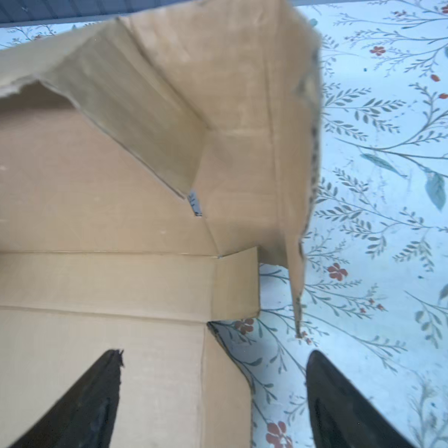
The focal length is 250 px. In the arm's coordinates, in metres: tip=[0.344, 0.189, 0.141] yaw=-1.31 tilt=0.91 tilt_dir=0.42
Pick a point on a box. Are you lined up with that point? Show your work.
Box: pixel (52, 147)
Where the gripper would land if it went straight down: (241, 352)
Gap right in the picture ~ -0.081 m
Gap up in the picture ~ 0.094 m
Picture right, in the arm's axes = (cos(yaw), sin(yaw)) = (cos(-1.31), sin(-1.31)) = (0.258, -0.966)
Picture up, in the arm's axes = (-sin(yaw), cos(yaw)) = (0.966, 0.258)
Move = gap right * picture right + gap up * picture up = -0.081 * (0.258, -0.966) + 0.094 * (0.966, 0.258) = (0.070, 0.102) m
Target = tip + move = (0.344, 0.189) + (0.070, 0.102) = (0.414, 0.291) m
Length of the move = sqrt(0.070**2 + 0.102**2) = 0.124 m
Lined up (within 0.02 m)? 0.124 >= 0.02, so no
